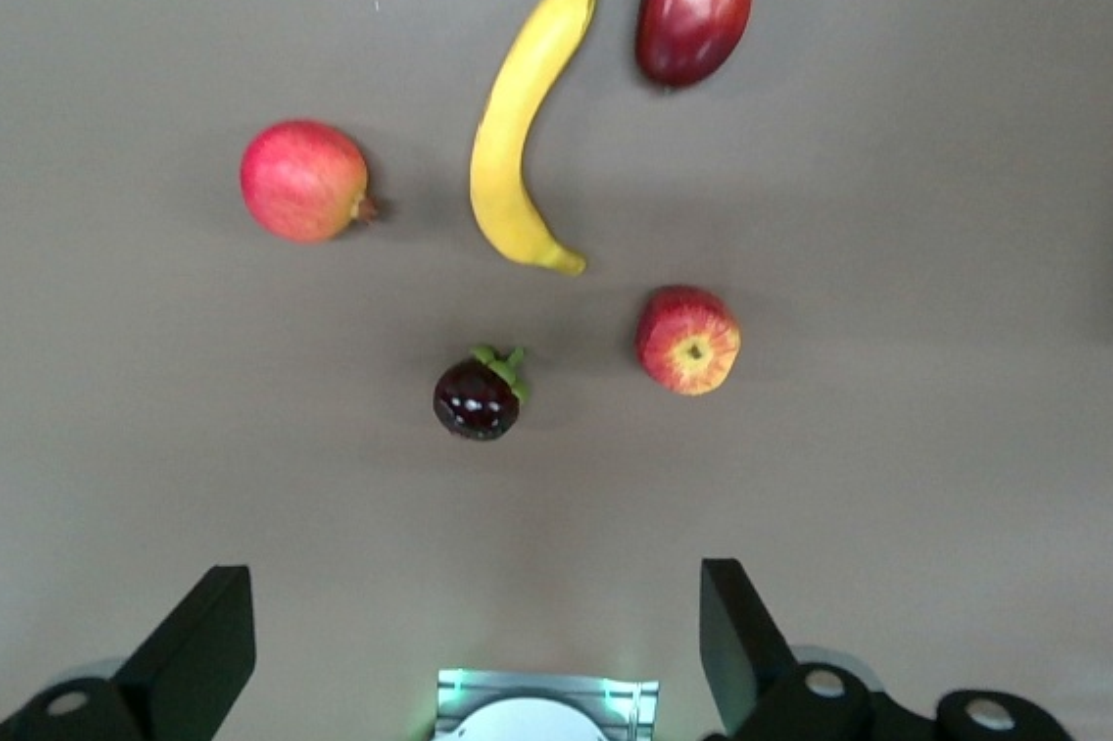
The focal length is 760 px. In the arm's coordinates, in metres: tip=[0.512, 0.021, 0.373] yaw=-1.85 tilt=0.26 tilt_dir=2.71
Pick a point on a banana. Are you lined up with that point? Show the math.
Banana: at (508, 216)
Going straight down, the gripper lands at: (535, 193)
Gap right in the image ≈ -0.016 m
Gap up in the image ≈ -0.008 m
Image right, in the arm's axes = (cos(yaw), sin(yaw)) = (cos(-1.85), sin(-1.85)) = (-0.276, -0.961)
Image up, in the arm's axes = (-sin(yaw), cos(yaw)) = (0.961, -0.276)
Move = gap right * image right + gap up * image up = -0.016 * (-0.276, -0.961) + (-0.008) * (0.961, -0.276) = (-0.003, 0.018) m
Target = tip + move = (0.512, 0.021) + (-0.003, 0.018) = (0.509, 0.039) m
Distance to move = sqrt((-0.003)^2 + 0.018^2) = 0.018 m
Lined up (within 0.02 m)? 0.018 < 0.02, so yes
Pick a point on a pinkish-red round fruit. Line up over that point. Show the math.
Pinkish-red round fruit: at (302, 171)
Going straight down, the gripper lands at: (535, 193)
Gap right in the image ≈ -0.138 m
Gap up in the image ≈ 0.029 m
Image right, in the arm's axes = (cos(yaw), sin(yaw)) = (cos(-1.85), sin(-1.85)) = (-0.276, -0.961)
Image up, in the arm's axes = (-sin(yaw), cos(yaw)) = (0.961, -0.276)
Move = gap right * image right + gap up * image up = -0.138 * (-0.276, -0.961) + 0.029 * (0.961, -0.276) = (0.066, 0.125) m
Target = tip + move = (0.512, 0.021) + (0.066, 0.125) = (0.578, 0.146) m
Distance to move = sqrt(0.066^2 + 0.125^2) = 0.141 m
Already lined up (within 0.02 m)? 0.141 >= 0.02, so no
